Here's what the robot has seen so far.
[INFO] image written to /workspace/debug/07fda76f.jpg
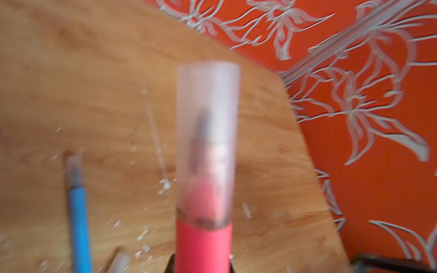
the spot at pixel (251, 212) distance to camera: 0.40m
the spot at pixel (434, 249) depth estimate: 0.56m
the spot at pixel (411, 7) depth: 0.65m
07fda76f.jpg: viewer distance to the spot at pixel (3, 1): 0.23m
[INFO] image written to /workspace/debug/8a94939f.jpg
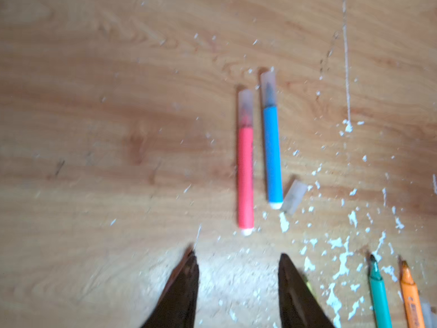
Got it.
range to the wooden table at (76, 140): 0.17m
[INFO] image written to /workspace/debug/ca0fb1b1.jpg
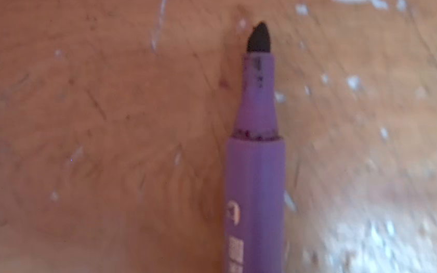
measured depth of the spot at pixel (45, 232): 0.10m
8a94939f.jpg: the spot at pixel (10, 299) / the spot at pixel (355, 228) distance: 0.33m
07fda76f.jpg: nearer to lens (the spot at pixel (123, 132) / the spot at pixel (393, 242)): the spot at pixel (123, 132)
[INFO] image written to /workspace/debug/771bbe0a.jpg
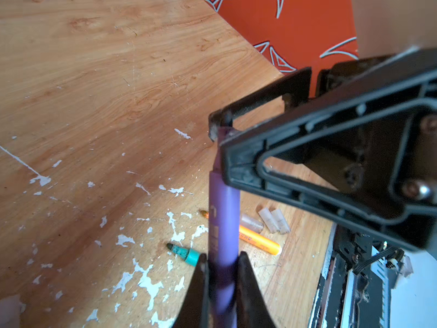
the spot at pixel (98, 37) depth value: 0.32m
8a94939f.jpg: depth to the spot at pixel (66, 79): 0.17m
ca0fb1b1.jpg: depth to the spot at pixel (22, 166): 0.10m
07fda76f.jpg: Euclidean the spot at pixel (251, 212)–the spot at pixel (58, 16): 0.43m
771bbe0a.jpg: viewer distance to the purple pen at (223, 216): 0.08m
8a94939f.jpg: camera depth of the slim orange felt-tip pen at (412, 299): 0.23m
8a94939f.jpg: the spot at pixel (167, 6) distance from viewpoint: 0.19m
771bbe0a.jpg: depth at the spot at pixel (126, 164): 0.24m
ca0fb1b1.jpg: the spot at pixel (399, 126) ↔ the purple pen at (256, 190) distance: 0.05m
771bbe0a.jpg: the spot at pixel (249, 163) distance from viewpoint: 0.07m
